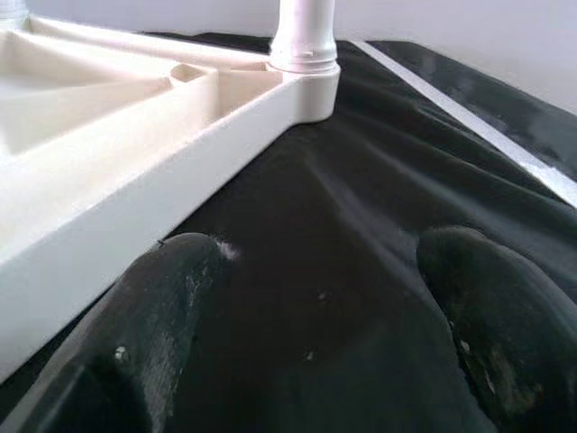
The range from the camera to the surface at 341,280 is fifteen centimetres.
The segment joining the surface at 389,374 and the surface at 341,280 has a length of four centimetres.
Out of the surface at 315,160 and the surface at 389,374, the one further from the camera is the surface at 315,160.
